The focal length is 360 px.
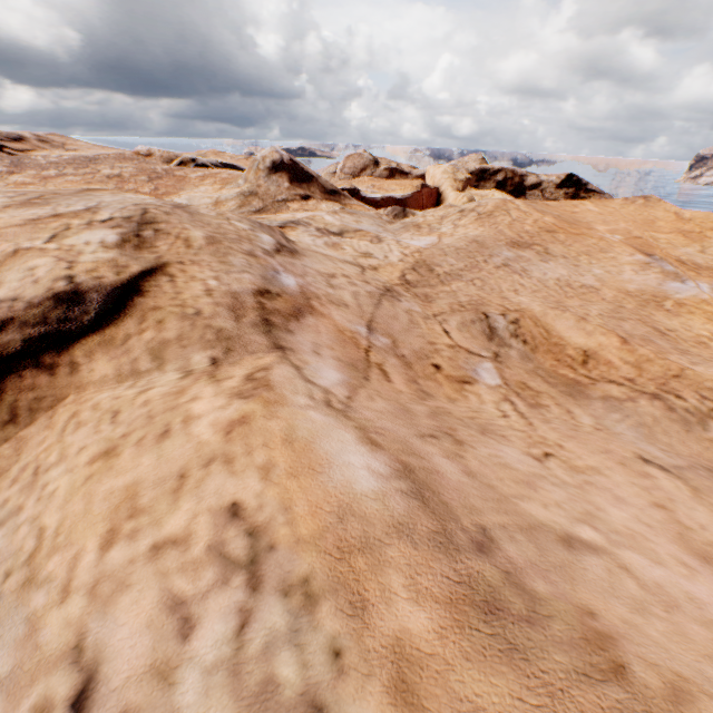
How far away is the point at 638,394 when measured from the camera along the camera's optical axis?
543 centimetres

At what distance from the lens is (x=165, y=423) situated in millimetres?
2803

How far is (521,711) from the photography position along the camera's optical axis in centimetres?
123

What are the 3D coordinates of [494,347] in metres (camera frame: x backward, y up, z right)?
(-6.51, 0.17, 2.51)

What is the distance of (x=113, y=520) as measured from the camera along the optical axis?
2244 mm

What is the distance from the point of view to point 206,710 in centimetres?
140

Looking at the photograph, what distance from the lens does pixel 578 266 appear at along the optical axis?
359 inches

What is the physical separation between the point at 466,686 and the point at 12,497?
138 inches

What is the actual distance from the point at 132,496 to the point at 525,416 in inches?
173

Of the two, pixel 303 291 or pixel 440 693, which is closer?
pixel 440 693

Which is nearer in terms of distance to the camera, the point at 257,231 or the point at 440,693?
the point at 440,693

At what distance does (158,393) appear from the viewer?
3.23 m

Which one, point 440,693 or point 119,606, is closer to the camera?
point 440,693

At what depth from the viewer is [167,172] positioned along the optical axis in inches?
875

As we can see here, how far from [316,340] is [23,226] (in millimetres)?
4658

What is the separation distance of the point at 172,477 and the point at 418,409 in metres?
2.46

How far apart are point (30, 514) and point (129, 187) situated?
22.0m

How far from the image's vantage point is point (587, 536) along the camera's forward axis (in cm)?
220

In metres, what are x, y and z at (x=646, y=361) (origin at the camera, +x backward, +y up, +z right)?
(-6.03, -0.08, 4.91)

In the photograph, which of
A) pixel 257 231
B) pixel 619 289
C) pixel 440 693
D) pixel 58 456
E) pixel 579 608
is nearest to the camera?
pixel 440 693

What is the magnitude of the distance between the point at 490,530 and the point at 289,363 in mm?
2371

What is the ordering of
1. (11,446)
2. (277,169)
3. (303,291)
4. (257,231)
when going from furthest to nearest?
(277,169) → (257,231) → (303,291) → (11,446)

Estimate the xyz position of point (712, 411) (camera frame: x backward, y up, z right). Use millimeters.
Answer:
(-5074, -785, 5066)
